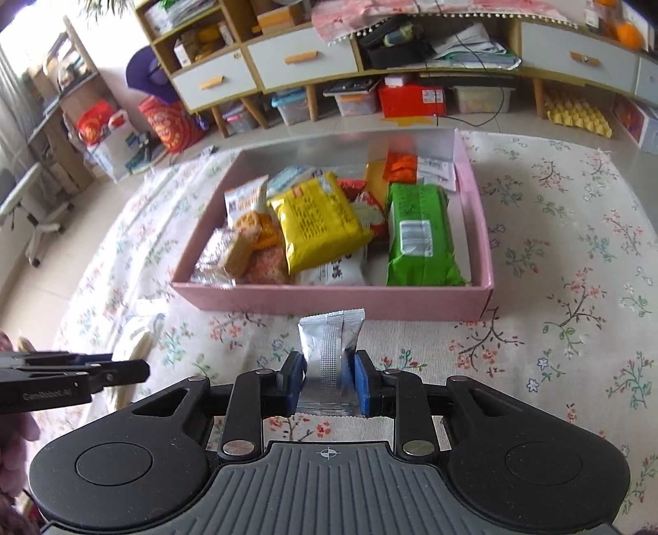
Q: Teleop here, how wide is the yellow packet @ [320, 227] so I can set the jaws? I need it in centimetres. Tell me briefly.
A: About 5 cm.
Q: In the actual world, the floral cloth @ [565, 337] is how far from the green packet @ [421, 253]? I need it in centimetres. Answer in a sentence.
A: The distance is about 13 cm.
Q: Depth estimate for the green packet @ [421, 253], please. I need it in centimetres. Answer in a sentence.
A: It's roughly 19 cm from the lens.
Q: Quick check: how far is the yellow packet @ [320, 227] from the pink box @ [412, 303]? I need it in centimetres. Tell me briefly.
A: 8 cm
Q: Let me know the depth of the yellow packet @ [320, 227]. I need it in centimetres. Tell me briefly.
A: Around 21 cm.
